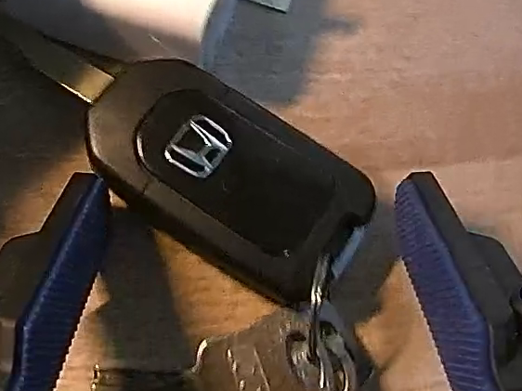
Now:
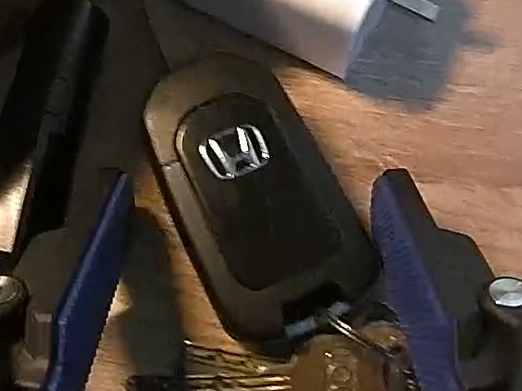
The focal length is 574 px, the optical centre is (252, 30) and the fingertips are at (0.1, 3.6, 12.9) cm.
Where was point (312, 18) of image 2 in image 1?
[154, 29]
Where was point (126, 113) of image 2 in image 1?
out of view
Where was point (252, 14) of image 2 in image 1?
[94, 33]
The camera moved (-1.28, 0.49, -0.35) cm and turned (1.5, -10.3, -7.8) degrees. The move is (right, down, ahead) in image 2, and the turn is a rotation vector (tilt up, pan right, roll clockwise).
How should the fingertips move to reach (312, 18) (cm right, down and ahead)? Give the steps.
In image 1: (154, 29)
Lens distortion: small
With the camera's turn undone = (154, 29) rotated by (-1.5, 10.3, 7.8) degrees = (258, 38)
Parallax in x = 258 - 312 = -54 px
Pixels from centre = 258 - 252 = 6 px
Depth = (focal length * move right - pixels from centre * move ahead) / parallax = (574 * (-1.28) - 6 * (-0.35)) / (-54) = (-734.72 - (-2.1)) / (-54) = -732.62 / (-54) = 13.6 cm
Right of the camera = (x - centre x) * depth / focal length = (312 - 252) * 13.6 / 574 = 1.4 cm
Down from the camera = (y - centre y) * depth / focal length = (18 - 30) * 13.6 / 574 = -0.3 cm
Offset = (right, down, depth) - fingertips = (1.4, -0.3, 13.6) - (0.1, 3.6, 12.9) = (1.3, -3.9, 0.7) cm
Between the fingers? no
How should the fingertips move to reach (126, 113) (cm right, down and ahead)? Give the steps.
In image 1: out of view, so can't triangulate
Estimated depth ≈ 14.2 cm
Right of the camera = (x - centre x) * depth / focal length = (126 - 252) * 14.2 / 574 = -3.1 cm
Down from the camera = (y - centre y) * depth / focal length = (113 - 30) * 14.2 / 574 = 2.1 cm
Offset = (right, down, depth) - fingertips = (-3.1, 2.1, 14.2) - (0.1, 3.6, 12.9) = (-3.2, -1.5, 1.3) cm
Between the fingers? no
